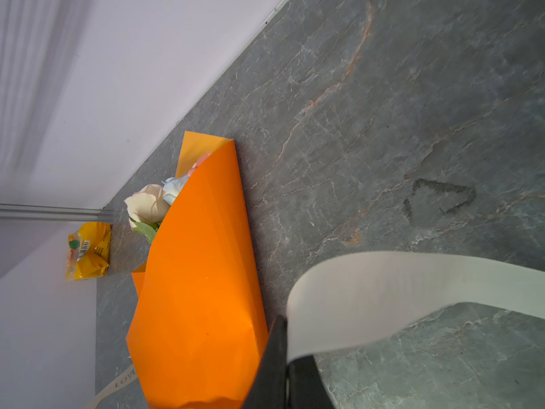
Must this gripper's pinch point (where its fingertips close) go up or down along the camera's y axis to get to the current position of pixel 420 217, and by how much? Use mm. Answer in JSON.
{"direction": "up", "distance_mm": 37}

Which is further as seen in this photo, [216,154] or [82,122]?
[82,122]

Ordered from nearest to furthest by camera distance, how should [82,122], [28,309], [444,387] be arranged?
1. [444,387]
2. [82,122]
3. [28,309]

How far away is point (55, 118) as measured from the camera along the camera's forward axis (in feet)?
1.475

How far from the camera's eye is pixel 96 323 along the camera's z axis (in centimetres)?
68.8

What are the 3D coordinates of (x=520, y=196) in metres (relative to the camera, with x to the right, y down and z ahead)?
(0.167, -0.005, 0.144)

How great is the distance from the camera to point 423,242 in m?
0.179

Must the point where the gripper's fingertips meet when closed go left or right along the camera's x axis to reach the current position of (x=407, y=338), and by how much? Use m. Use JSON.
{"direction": "right", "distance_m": 0.105}

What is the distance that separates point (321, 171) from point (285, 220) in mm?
68

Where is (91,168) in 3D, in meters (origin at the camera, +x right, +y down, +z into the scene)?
(-0.444, -0.084, 0.592)

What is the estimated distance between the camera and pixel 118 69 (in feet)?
1.254

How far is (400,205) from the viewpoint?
0.192 meters

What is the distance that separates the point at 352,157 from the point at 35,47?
0.459 m

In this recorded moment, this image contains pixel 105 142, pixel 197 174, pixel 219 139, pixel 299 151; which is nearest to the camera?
pixel 299 151

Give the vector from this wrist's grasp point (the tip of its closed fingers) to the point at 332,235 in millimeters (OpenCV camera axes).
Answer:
(57, -19, 135)

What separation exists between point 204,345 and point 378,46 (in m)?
0.366

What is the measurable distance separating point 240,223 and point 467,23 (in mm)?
279

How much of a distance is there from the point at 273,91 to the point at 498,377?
0.329 m

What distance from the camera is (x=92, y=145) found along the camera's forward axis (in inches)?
20.74

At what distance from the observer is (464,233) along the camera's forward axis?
162 millimetres

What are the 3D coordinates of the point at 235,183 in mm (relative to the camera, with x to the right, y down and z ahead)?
(-48, -26, 308)

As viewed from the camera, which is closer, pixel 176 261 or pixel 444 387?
pixel 444 387

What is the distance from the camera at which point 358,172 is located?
0.718ft

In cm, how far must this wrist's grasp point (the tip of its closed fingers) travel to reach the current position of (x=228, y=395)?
23.3

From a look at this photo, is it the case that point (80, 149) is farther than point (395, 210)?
Yes

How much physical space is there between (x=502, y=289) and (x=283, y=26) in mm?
347

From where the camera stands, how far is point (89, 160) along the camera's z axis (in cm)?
56.7
